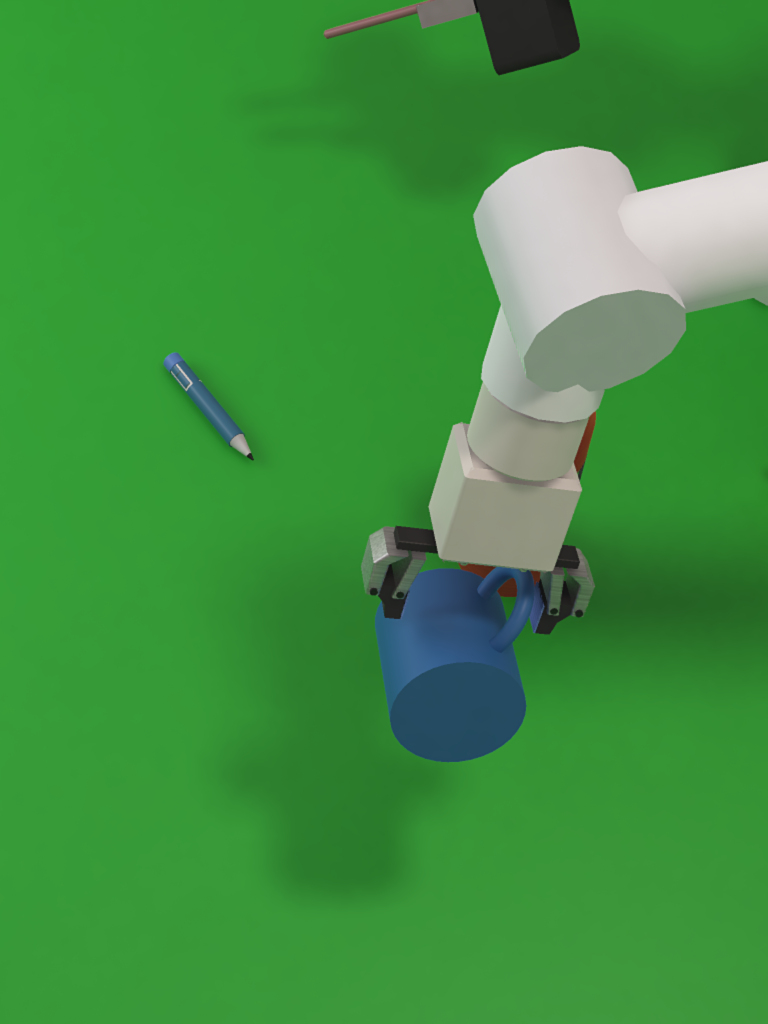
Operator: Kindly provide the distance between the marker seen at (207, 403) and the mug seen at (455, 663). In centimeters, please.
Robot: 47
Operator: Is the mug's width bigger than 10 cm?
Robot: no
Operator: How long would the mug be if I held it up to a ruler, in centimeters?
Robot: 11
